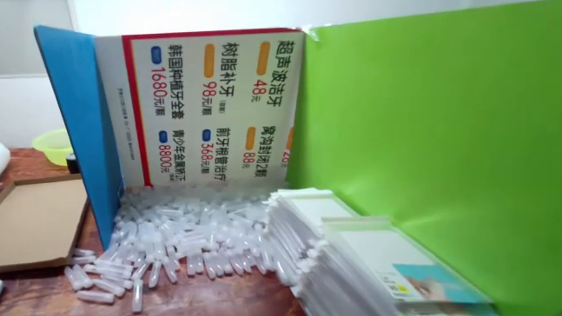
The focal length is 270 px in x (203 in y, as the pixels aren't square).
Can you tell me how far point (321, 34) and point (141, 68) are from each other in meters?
0.39

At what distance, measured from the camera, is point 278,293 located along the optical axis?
0.58 meters

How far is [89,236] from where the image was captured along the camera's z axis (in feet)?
1.92

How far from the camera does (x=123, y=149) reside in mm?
702

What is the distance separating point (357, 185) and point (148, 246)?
0.47 metres

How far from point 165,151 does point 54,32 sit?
19.65 inches

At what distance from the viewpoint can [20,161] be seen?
0.86 m

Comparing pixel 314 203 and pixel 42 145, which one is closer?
pixel 314 203

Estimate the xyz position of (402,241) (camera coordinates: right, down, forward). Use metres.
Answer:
(0.158, 0.159, 0.495)

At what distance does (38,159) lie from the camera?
3.035ft

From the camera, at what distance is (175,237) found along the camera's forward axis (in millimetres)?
621

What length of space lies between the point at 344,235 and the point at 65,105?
50.1cm

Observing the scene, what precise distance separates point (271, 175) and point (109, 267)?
0.59 meters

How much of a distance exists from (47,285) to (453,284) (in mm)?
655

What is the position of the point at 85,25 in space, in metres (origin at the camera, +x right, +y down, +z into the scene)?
(-1.045, -1.018, 1.265)

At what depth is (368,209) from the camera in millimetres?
603

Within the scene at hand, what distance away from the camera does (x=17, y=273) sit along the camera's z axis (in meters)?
0.42

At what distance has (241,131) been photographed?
2.636 feet

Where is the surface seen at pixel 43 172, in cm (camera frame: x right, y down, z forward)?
(-90.3, 8.0, 83.6)
